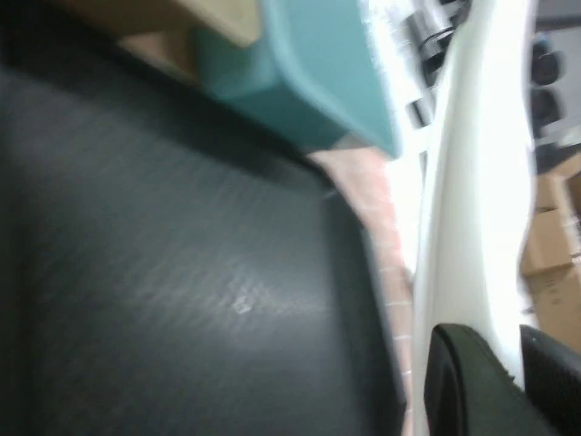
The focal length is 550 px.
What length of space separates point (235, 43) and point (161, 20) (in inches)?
1.60

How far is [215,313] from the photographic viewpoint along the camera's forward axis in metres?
0.356

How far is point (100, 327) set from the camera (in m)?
0.272

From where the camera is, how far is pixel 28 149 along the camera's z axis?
0.265 metres

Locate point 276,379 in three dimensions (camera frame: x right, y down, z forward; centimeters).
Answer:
(-1.0, 11.8, 39.8)

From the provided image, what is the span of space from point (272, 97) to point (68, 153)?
0.157 meters

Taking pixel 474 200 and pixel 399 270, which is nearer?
pixel 474 200

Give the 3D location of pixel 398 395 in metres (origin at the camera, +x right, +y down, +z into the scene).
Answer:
(0.114, 0.187, 0.577)

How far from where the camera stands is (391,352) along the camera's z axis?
1.908ft

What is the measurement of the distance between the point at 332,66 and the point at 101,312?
1.274 feet

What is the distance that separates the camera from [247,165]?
44.6 centimetres

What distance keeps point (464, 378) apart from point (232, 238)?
306mm

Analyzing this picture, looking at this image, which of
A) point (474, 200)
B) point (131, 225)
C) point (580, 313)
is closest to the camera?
point (474, 200)

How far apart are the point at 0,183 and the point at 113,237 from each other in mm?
68

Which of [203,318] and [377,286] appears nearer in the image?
[203,318]

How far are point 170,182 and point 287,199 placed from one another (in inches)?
6.21

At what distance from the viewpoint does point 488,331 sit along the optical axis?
10.8cm

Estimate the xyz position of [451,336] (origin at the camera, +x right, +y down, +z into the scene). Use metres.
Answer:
(0.032, 0.024, 0.110)

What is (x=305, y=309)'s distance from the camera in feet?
1.524

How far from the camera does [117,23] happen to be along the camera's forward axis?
30.4 cm

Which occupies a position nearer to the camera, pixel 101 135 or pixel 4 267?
pixel 4 267

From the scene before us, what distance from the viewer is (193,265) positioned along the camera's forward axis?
1.149ft

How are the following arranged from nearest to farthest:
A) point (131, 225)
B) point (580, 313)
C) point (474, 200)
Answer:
1. point (474, 200)
2. point (131, 225)
3. point (580, 313)
